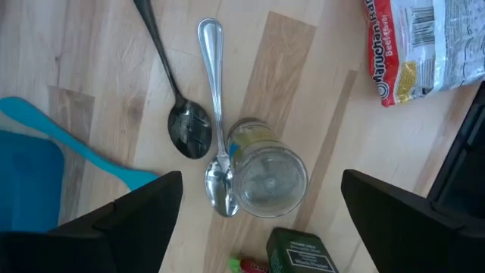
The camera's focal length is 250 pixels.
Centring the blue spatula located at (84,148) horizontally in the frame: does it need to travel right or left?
right
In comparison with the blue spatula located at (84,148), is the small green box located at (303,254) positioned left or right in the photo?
right
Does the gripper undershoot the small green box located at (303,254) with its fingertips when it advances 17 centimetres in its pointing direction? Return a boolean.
false
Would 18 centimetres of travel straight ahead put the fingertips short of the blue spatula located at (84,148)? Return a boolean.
false
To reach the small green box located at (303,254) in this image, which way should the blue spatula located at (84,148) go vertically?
down
